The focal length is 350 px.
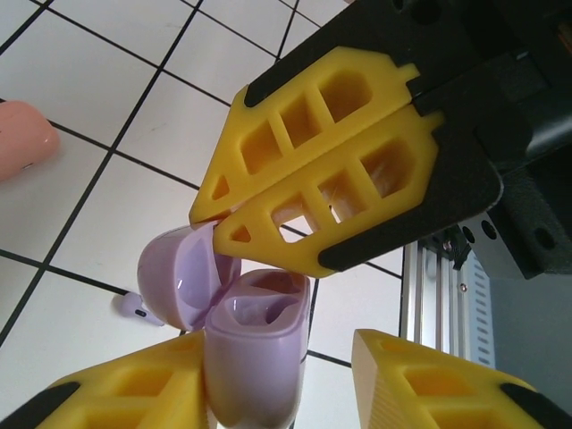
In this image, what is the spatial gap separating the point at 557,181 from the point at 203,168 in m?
0.265

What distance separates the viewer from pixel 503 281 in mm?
446

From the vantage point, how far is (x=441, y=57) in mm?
71

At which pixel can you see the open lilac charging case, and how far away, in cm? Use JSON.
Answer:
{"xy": [255, 345], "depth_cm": 6.5}

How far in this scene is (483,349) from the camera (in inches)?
15.28

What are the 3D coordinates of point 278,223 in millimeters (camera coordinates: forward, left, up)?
(97, 2, -2)

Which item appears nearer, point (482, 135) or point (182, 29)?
point (482, 135)

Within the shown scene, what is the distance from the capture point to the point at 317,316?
0.308 meters

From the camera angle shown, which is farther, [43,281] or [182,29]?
[182,29]

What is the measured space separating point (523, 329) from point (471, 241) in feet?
1.297

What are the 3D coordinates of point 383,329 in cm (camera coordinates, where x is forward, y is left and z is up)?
(33.6, -9.5, -10.8)

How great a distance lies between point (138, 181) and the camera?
27.7 centimetres

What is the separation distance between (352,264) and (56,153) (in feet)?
0.857

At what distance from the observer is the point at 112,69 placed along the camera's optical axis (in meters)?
0.302

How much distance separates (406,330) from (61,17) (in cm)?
41.8

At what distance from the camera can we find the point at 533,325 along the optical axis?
1.412ft

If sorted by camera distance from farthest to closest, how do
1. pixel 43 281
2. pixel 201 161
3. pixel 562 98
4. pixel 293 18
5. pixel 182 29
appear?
pixel 293 18 > pixel 182 29 > pixel 201 161 > pixel 43 281 > pixel 562 98

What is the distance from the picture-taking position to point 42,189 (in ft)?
0.799
